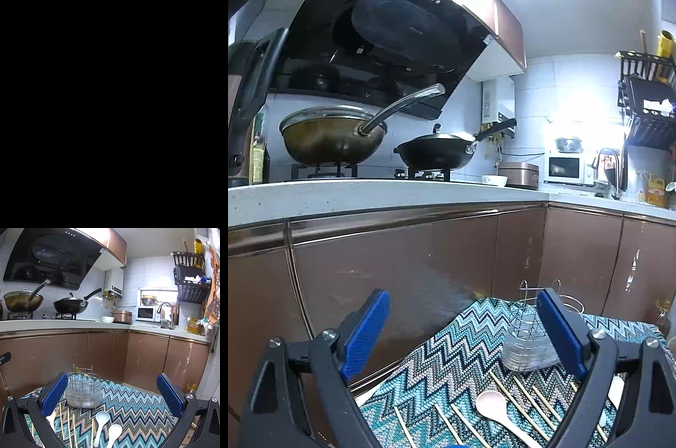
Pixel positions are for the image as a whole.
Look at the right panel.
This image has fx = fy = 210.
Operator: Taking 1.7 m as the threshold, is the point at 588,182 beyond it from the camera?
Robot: nope
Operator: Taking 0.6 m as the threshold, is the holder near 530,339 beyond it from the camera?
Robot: nope
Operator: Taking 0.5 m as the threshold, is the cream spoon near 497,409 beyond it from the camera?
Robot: nope
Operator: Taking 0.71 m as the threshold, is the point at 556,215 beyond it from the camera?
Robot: yep
